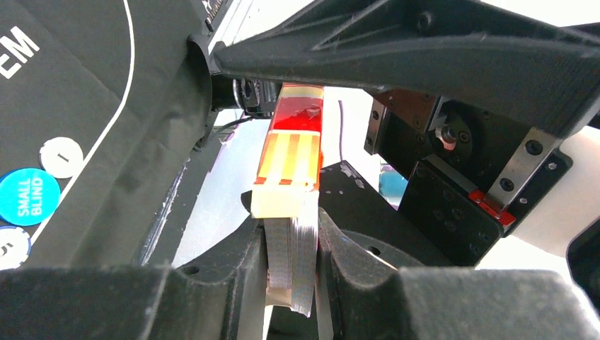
the surface at column 163, row 60 z distance from camera - 421 mm
the surface at column 520, row 96 z distance from camera - 89 mm
the surface at column 124, row 271 z distance from camera - 33 mm
the surface at column 407, row 251 z distance from camera - 155 mm
the surface at column 35, row 27 z distance from camera - 270 mm
the surface at column 422, row 52 z distance from camera - 100 mm
the surface at column 245, row 249 depth - 89 mm
